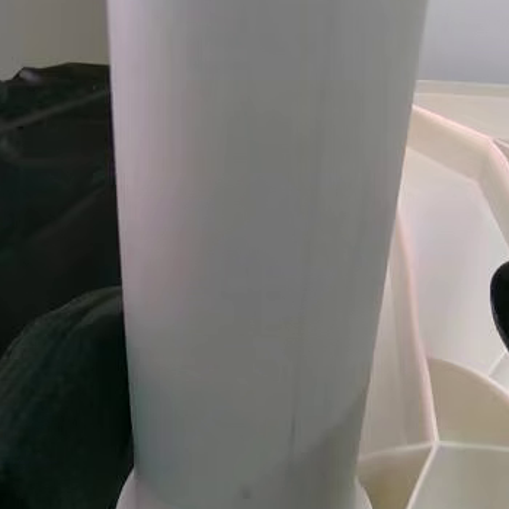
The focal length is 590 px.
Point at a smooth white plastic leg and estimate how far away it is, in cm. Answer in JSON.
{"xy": [268, 10], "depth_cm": 5.6}
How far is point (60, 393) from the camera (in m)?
0.065
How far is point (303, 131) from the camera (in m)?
0.061
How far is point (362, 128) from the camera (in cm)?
6.4
